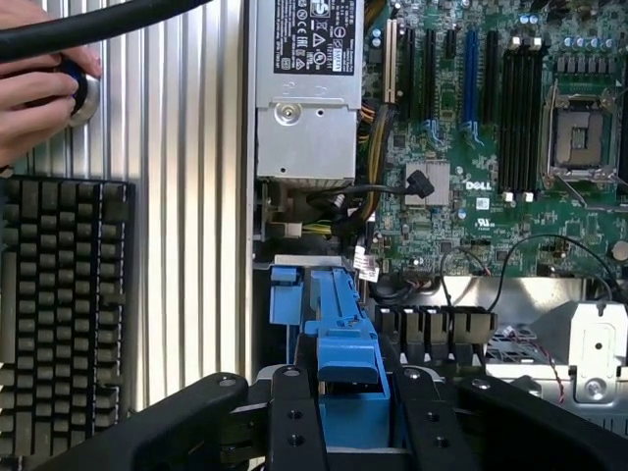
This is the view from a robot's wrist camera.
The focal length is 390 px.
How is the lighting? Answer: Bright, with glare on the metal
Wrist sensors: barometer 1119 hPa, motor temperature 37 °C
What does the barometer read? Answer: The barometer reads 1119 hPa.
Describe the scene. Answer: An open computer case shows a green circuit board, a metal power supply and blue plastic parts. To the left are a ridged metallic surface, a black keyboard and a person's hand holding a dark and silver object. Black gripper parts reach in from the bottom.
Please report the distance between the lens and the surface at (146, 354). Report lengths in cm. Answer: 42.7
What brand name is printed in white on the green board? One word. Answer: Dell
